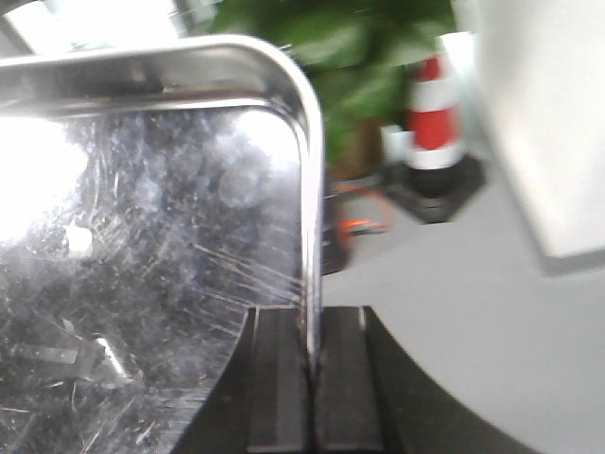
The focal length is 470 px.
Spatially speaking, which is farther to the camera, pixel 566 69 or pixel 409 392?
pixel 566 69

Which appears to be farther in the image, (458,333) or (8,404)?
(458,333)

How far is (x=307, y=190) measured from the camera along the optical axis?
0.168 meters

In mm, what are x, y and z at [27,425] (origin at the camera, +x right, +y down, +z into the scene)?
(-115, 89, 197)

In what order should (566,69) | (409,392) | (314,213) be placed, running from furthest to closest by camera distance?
(566,69), (314,213), (409,392)

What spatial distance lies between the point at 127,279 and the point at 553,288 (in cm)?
113.1

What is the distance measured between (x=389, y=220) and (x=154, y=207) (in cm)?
123.7

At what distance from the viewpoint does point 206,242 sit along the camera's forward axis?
19.4 cm

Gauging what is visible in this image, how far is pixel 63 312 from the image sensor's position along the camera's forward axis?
200 mm

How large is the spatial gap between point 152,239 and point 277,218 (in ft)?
0.181

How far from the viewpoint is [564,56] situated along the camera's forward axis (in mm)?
1022

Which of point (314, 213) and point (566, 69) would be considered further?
point (566, 69)

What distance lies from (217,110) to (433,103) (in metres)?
1.217

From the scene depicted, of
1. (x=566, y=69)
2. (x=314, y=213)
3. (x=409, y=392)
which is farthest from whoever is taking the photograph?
(x=566, y=69)

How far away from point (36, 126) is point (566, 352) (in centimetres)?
111.4

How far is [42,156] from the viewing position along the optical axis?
0.692ft

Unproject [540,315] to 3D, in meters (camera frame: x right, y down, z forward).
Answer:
(0.543, 0.237, 1.076)

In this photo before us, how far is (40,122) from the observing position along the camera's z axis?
21.4cm

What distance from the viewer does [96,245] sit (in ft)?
0.660

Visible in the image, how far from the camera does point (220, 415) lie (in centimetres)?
8.4

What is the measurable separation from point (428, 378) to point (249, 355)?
38 millimetres

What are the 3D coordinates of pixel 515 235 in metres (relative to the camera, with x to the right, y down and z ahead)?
(0.546, 0.062, 1.203)

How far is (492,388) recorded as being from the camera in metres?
1.015
